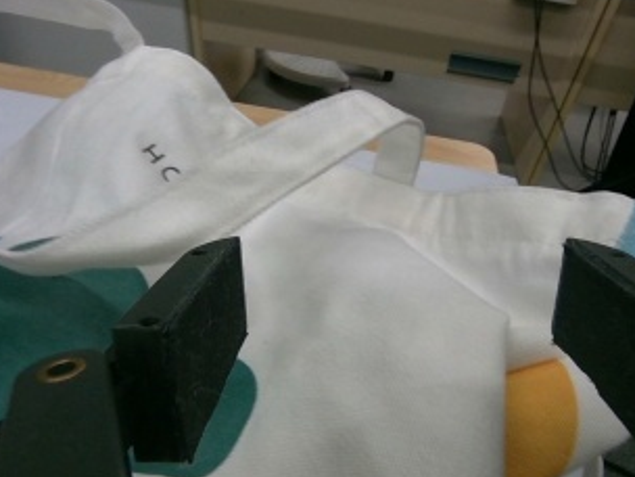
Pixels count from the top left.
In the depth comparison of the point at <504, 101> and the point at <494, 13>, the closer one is the point at <494, 13>.
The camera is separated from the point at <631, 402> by 0.07 metres.
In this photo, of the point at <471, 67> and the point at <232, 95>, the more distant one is the point at <232, 95>.
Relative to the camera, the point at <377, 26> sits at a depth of 1.30 metres.
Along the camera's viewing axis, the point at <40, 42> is 1.49 metres out.
